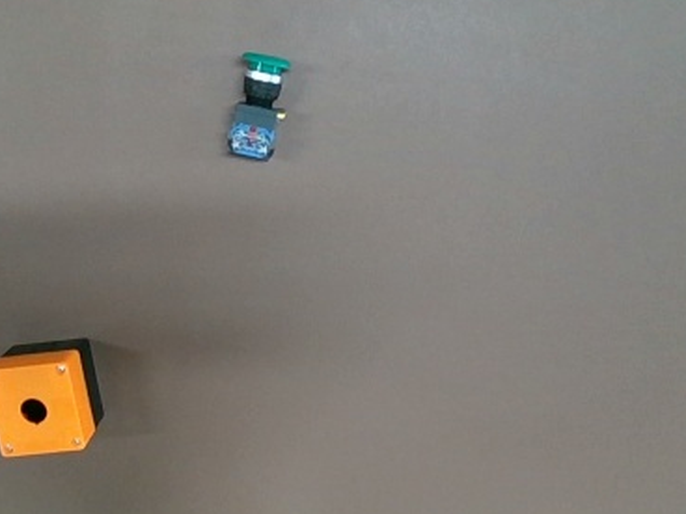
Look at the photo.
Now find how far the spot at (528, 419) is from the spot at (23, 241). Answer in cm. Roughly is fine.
47 cm.
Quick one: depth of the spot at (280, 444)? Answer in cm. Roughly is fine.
65 cm.
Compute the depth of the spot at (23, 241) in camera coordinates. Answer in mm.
599 mm.
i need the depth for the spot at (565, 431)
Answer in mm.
662 mm.
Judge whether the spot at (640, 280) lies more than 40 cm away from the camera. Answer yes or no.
Yes.
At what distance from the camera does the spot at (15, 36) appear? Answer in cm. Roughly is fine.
56 cm.
